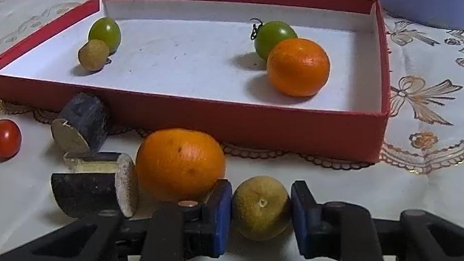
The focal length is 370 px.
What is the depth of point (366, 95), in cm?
24.5
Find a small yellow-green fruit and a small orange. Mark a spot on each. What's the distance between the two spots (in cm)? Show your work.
Small yellow-green fruit: at (261, 206), depth ≈ 12.9 cm
Small orange: at (297, 67), depth ≈ 23.4 cm
Gap in the image plane ≈ 6.4 cm
Depth gap = 23.4 - 12.9 = 10.5 cm
Total distance = √(gap in the image plane² + depth gap²) = √(6.4² + 10.5²) = 12.3 cm
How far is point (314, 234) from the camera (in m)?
0.096
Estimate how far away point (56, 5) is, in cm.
50.7
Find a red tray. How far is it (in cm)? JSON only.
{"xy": [184, 113], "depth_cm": 20.4}
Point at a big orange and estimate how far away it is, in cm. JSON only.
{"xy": [180, 165], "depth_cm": 13.7}
